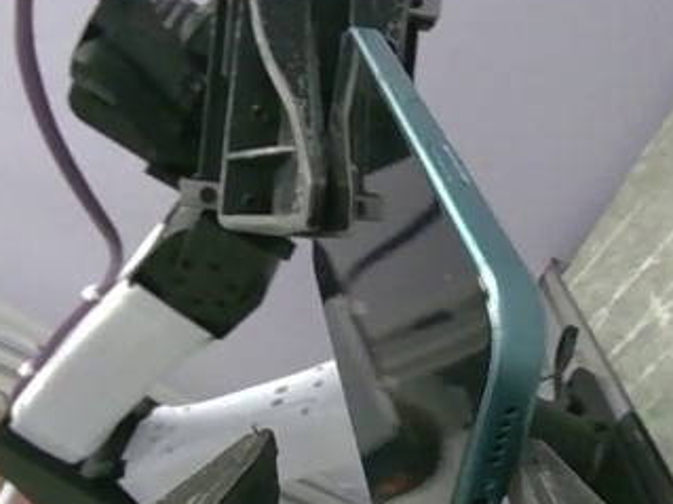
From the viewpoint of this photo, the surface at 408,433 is 16.0 cm away.
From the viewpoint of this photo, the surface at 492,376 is 12.2 cm away.
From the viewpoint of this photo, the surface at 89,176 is 77.0 cm away.
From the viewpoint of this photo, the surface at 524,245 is 79.6 cm away.
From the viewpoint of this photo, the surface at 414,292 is 16.3 cm away.
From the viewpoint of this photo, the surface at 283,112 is 31.2 cm away.
